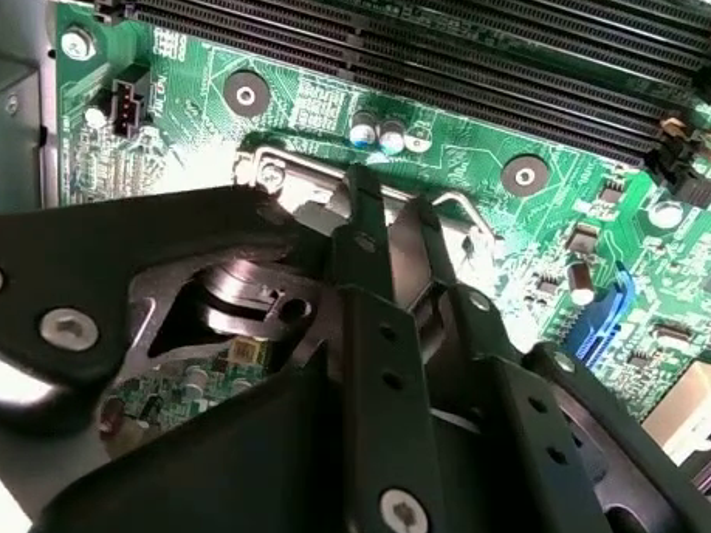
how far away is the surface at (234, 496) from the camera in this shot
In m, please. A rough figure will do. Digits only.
0.07

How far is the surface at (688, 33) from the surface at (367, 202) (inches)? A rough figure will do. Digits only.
3

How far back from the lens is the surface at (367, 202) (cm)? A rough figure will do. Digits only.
14

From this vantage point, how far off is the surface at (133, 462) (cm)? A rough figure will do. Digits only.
6

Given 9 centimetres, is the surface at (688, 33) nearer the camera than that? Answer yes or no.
no

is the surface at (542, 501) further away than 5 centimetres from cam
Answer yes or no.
yes

